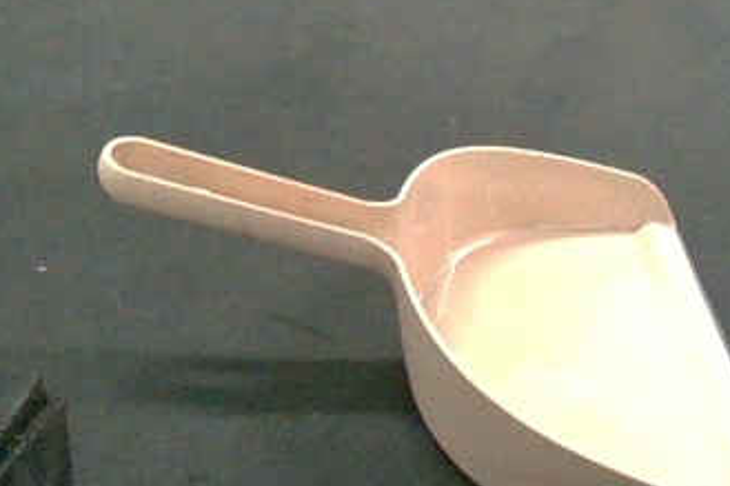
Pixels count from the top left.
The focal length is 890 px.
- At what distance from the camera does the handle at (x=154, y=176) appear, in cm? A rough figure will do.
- 38 centimeters.
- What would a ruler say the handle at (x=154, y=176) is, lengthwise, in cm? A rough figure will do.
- 12 centimeters.
